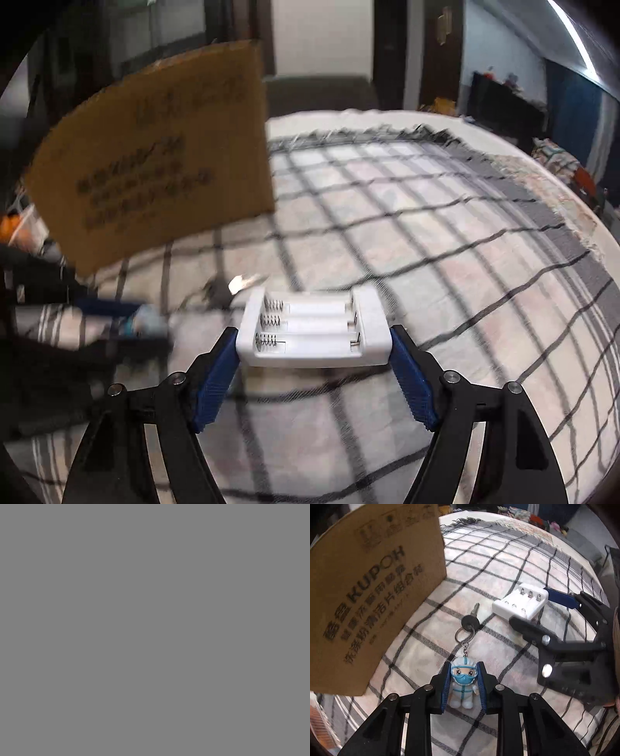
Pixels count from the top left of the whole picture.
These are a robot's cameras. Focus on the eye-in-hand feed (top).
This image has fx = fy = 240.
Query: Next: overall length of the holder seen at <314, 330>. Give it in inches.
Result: approx. 2.9 in
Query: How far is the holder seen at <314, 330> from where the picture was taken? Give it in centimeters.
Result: approx. 12.2 cm
